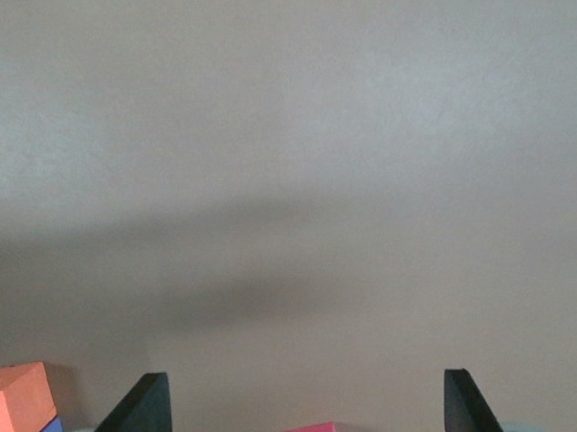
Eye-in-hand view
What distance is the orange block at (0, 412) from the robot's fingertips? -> 17.1 inches
